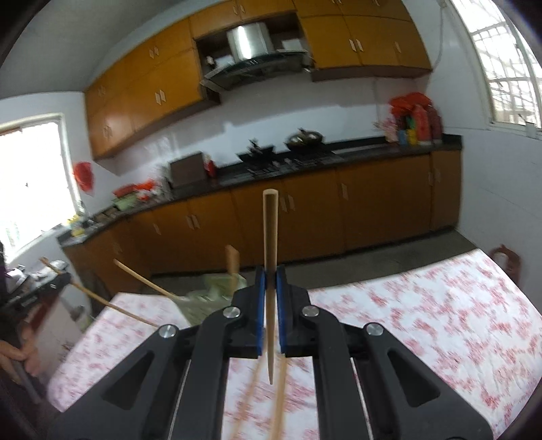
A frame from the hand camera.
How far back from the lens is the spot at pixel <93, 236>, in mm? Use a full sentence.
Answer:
In camera coordinates, the spot at pixel <93, 236> has a depth of 1250 millimeters.
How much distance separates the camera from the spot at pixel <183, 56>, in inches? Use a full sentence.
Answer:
The camera is separated from the spot at pixel <183, 56> by 49 inches.
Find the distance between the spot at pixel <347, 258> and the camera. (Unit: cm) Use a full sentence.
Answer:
The z-distance from the camera to the spot at pixel <347, 258> is 155 centimeters.
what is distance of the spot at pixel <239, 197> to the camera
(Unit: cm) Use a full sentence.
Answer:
From the viewpoint of this photo, the spot at pixel <239, 197> is 148 centimeters away.
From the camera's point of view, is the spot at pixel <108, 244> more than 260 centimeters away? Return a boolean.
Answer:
false
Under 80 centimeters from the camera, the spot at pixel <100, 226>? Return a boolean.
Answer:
false
